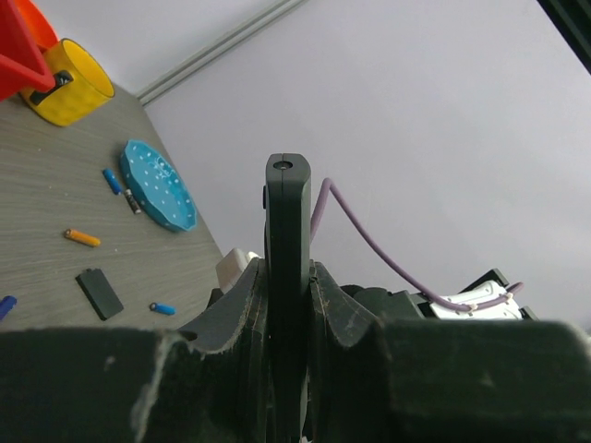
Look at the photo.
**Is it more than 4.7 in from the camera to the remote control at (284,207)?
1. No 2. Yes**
1.

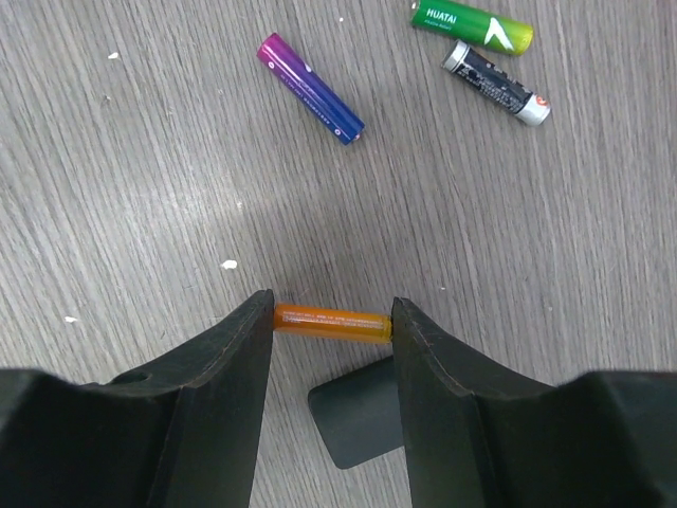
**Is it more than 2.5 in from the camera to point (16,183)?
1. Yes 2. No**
1.

